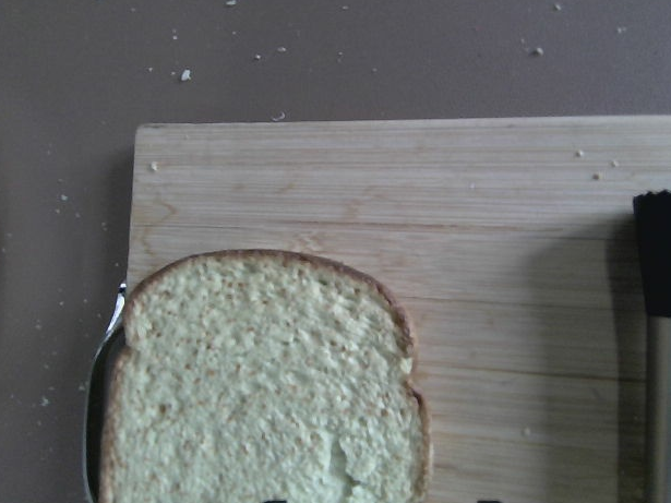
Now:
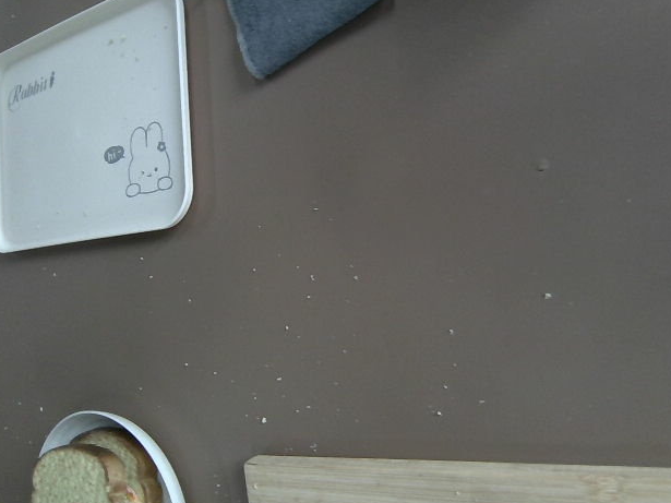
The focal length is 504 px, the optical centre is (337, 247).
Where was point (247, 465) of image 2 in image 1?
[141, 129]
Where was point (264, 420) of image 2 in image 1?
[184, 76]
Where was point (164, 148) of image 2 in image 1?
out of view
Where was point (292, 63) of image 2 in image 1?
out of view
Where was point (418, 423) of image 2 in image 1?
[489, 72]
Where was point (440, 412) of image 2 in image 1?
[533, 53]
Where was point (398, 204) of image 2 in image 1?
out of view
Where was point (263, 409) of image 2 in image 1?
[185, 57]
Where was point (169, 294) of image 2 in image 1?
out of view
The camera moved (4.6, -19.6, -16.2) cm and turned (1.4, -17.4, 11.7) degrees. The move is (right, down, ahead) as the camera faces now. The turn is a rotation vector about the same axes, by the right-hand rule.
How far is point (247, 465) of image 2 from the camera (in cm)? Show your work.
Same point in image 1: (141, 129)
Lens distortion: small
With the camera's turn undone = (141, 129) rotated by (-1.4, 17.4, -11.7) degrees = (286, 174)
Disparity in y = 174 - 465 = -291 px
Pixels from centre = 174 - 247 = -73 px
Depth = (focal length * move down - pixels from centre * move ahead) / disparity = (504 * (-19.6) - (-73) * (-16.2)) / (-291) = (-9878.4 - 1182.6) / (-291) = -11061 / (-291) = 38.0 cm
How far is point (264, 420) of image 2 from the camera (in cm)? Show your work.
Same point in image 1: (184, 76)
Lens distortion: small
With the camera's turn undone = (184, 76) rotated by (-1.4, 17.4, -11.7) degrees = (313, 115)
Disparity in y = 115 - 420 = -305 px
Pixels from centre = 115 - 247 = -132 px
Depth = (focal length * move down - pixels from centre * move ahead) / disparity = (504 * (-19.6) - (-132) * (-16.2)) / (-305) = (-9878.4 - 2138.4) / (-305) = -12016.8 / (-305) = 39.4 cm
